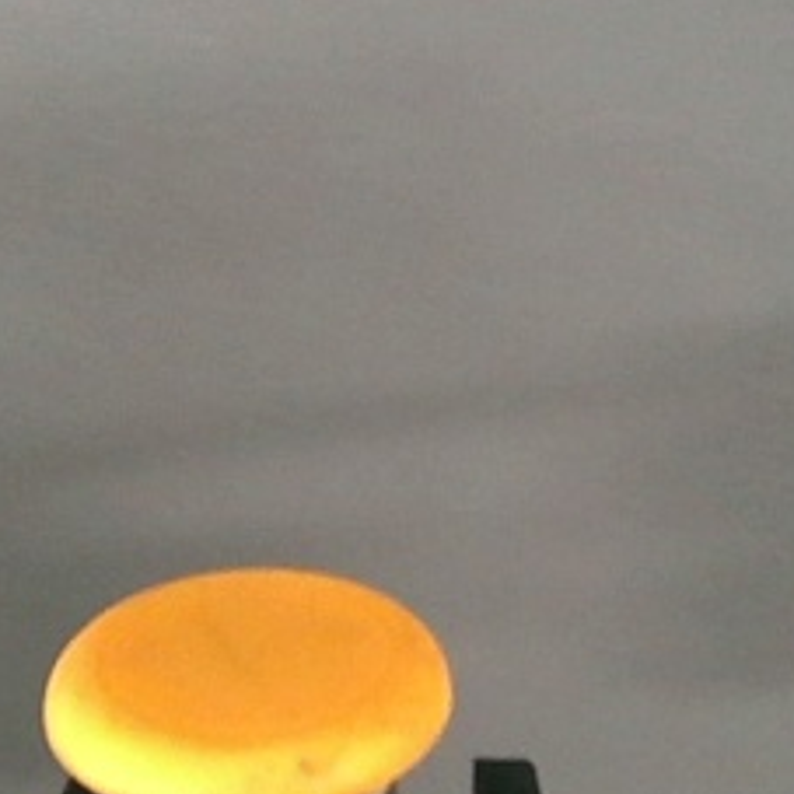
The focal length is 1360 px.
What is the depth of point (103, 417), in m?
0.268
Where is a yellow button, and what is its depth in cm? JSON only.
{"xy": [243, 701], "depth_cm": 12.5}
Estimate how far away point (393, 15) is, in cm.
23.2
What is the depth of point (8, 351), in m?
0.264
